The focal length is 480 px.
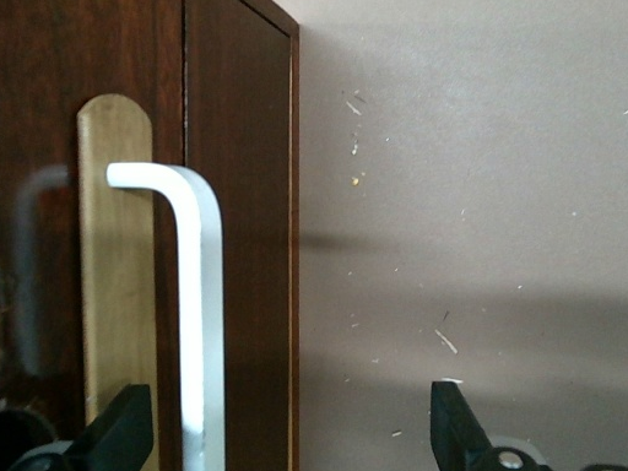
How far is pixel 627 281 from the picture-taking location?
9.17 inches

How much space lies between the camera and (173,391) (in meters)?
0.17

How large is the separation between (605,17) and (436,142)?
3.93 inches

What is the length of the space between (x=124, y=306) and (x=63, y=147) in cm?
5.0

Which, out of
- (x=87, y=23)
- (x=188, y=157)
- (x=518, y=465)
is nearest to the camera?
(x=518, y=465)

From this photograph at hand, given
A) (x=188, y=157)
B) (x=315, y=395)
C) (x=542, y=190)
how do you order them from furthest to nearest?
(x=315, y=395) > (x=542, y=190) > (x=188, y=157)

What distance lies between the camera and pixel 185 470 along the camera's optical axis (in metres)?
0.14

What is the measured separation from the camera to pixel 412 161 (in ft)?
0.87

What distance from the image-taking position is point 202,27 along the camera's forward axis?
18.6cm

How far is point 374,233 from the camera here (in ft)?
0.91

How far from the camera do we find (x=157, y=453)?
6.46 inches

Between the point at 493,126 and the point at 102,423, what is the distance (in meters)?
0.22

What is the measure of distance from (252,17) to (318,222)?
120 millimetres

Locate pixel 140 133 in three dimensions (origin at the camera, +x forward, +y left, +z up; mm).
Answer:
(151, 55, 33)

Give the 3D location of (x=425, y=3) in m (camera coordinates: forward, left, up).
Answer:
(0.254, -0.061, 0.127)

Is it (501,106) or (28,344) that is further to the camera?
(501,106)

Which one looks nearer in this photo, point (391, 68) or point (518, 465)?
point (518, 465)

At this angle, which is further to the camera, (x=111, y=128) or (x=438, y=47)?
(x=438, y=47)

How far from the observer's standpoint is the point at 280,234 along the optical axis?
273 millimetres

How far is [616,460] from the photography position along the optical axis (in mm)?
243

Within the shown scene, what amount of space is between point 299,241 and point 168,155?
135mm

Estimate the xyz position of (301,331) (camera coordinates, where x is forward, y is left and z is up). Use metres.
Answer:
(0.300, 0.008, -0.060)
